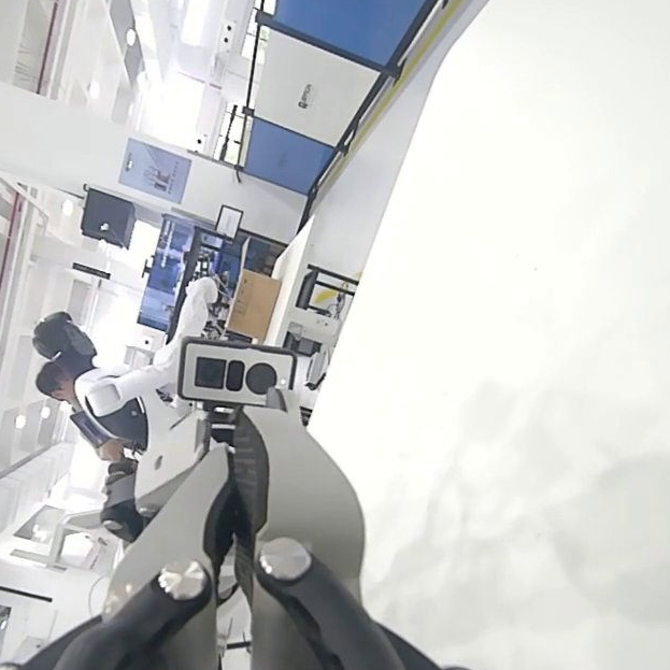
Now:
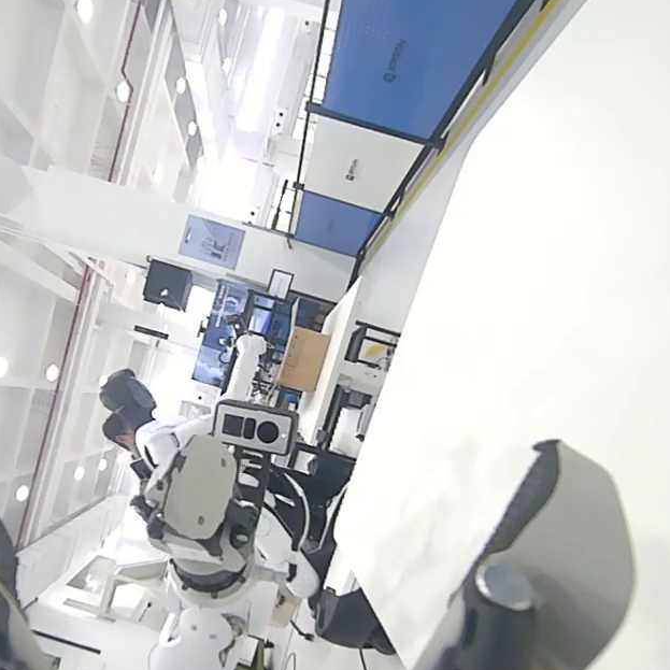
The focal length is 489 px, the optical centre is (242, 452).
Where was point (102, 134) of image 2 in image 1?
[27, 37]
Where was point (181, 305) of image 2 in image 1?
[123, 242]
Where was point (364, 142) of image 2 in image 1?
[318, 65]
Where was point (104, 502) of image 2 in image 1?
[49, 451]
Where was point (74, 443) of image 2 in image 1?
[13, 390]
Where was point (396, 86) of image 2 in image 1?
[353, 1]
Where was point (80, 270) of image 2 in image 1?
[9, 197]
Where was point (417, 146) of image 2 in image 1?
[373, 73]
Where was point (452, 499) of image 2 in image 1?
[412, 470]
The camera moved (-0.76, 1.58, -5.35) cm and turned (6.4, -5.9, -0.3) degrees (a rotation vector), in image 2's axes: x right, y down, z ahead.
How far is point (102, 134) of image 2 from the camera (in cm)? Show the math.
Same point in image 1: (27, 37)
Lens distortion: too large to triangulate
Depth by eye ≈ 626.8 cm
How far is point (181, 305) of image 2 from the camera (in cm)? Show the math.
Same point in image 1: (123, 242)
Lens distortion: small
With the camera's turn undone = (123, 242) rotated by (-6.4, 5.9, 0.3) degrees = (180, 307)
Parallax in y = 307 - 305 = 2 px, too small to triangulate
Depth by eye ≈ 476.6 cm
